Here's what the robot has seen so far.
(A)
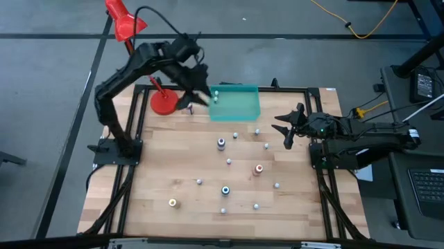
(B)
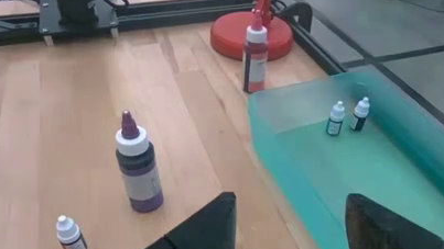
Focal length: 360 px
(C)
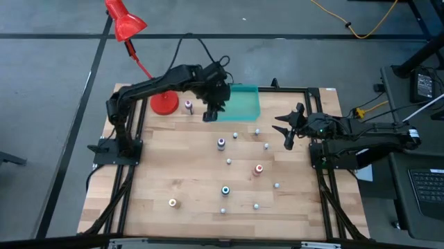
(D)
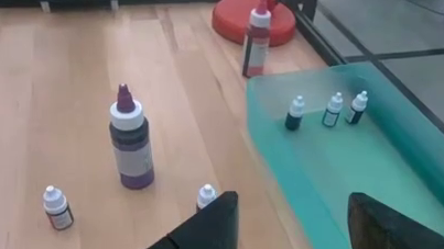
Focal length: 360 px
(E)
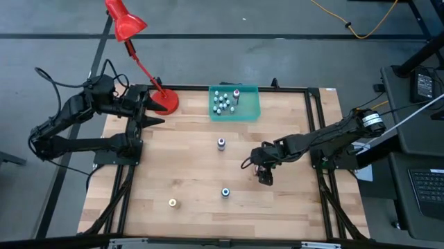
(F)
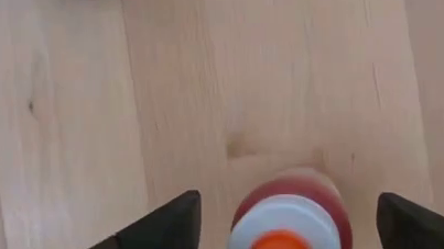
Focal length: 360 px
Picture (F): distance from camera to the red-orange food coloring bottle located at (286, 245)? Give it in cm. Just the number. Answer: 8
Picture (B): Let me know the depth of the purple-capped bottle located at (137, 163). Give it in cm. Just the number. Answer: 33
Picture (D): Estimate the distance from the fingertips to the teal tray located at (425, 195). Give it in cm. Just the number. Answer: 36
